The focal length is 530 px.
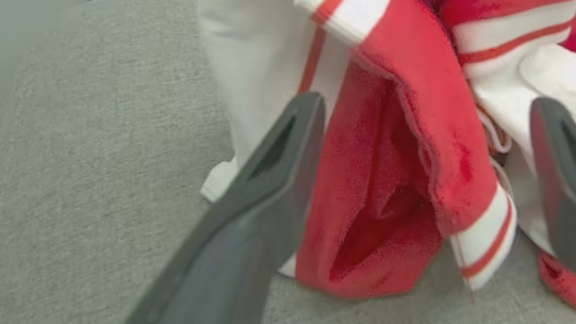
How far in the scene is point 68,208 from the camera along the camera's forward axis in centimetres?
22.5

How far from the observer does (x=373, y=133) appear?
155 millimetres

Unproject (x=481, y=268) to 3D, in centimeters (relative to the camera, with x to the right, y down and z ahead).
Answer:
(5.0, 2.9, 13.4)

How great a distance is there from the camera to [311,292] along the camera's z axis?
0.610 feet

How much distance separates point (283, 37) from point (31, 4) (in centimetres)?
54.5

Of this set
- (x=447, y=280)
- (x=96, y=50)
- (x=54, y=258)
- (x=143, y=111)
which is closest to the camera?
(x=447, y=280)

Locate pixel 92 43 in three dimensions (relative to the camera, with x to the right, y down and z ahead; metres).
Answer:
(-0.101, -0.064, 0.302)

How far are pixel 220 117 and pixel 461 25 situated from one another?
0.458ft

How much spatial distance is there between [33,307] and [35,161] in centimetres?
7.0

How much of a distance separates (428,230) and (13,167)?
0.18m

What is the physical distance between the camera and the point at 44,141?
25.6 cm

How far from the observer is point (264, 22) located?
15.4 cm

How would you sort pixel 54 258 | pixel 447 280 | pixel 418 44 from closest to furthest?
pixel 418 44, pixel 447 280, pixel 54 258

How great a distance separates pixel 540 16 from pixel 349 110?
62 millimetres

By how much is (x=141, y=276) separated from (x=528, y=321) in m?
0.13

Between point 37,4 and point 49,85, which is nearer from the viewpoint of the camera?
point 49,85

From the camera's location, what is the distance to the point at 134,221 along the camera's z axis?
215mm

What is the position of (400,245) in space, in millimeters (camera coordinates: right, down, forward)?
(37, 28, 175)

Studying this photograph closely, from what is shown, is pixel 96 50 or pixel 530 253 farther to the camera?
pixel 96 50

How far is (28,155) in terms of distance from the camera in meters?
0.25

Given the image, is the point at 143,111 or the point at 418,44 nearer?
the point at 418,44

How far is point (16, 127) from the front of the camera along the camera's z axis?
271mm

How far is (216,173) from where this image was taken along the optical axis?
0.22m
